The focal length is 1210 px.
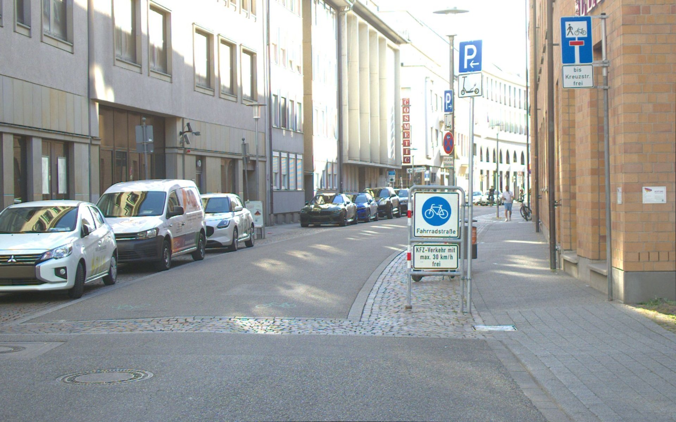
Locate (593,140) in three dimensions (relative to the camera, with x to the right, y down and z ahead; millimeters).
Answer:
(4013, -1022, 18824)

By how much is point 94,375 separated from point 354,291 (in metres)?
8.49

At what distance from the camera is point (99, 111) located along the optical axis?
30.7 m

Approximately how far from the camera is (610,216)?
18008 millimetres

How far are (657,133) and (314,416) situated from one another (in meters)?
8.70

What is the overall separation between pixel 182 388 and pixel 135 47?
25.4 m

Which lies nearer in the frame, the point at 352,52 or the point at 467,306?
the point at 467,306

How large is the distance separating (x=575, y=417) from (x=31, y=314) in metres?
9.44

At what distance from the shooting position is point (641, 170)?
1539 centimetres

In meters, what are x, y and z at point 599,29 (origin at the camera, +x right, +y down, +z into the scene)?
(3.45, -2.32, 15.81)

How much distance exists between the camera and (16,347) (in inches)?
471

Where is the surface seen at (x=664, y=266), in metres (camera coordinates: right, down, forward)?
(4.19, 0.75, 15.37)

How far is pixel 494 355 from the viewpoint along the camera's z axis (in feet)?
37.9

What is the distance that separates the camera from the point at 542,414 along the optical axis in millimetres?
8486

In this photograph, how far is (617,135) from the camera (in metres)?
18.0

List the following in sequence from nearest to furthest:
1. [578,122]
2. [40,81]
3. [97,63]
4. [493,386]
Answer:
[493,386]
[578,122]
[40,81]
[97,63]

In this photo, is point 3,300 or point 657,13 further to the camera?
point 3,300

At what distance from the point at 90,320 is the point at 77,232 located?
390 centimetres

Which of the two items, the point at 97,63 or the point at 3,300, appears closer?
the point at 3,300

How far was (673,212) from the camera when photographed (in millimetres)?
15336

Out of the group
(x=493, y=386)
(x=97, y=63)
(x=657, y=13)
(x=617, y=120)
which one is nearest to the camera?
(x=493, y=386)

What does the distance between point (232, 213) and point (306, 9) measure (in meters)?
27.4

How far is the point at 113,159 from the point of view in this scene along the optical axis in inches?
1298
